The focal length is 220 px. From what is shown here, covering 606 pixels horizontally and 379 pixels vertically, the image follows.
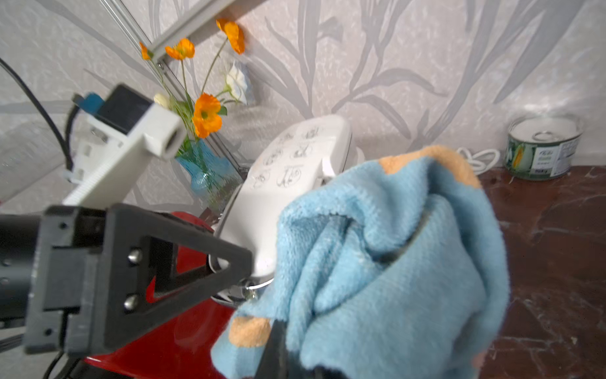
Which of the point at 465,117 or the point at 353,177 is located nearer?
the point at 353,177

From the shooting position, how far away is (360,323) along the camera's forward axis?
6.2cm

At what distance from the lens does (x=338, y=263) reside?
7.4cm

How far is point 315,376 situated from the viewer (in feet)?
0.20

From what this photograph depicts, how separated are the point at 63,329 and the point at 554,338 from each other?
400 mm

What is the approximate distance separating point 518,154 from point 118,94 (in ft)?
1.59

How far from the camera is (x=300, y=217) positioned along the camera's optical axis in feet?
0.25

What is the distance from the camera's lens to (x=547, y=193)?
324 mm

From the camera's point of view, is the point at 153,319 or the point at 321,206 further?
the point at 153,319

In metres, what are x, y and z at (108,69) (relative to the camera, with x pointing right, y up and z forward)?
(-0.488, 0.280, 0.549)

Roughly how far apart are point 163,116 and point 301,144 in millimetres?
114

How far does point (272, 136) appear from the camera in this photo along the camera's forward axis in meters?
0.65

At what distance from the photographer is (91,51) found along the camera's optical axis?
0.52m

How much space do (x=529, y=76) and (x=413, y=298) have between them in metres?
0.43

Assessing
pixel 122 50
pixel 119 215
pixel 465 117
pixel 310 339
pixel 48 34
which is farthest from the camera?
pixel 122 50

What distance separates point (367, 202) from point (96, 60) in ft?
2.48

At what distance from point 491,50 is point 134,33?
771mm

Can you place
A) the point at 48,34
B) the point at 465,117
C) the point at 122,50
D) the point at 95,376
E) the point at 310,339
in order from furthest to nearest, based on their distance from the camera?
the point at 122,50 → the point at 48,34 → the point at 465,117 → the point at 95,376 → the point at 310,339

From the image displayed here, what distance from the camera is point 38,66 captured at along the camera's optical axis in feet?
1.51

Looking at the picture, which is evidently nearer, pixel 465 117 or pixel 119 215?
pixel 119 215

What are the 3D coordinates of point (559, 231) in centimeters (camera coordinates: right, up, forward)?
(32.6, -5.0, 29.0)

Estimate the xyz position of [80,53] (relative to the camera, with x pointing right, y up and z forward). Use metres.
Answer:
(-0.517, 0.294, 0.508)

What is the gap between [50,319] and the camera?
9.8 centimetres
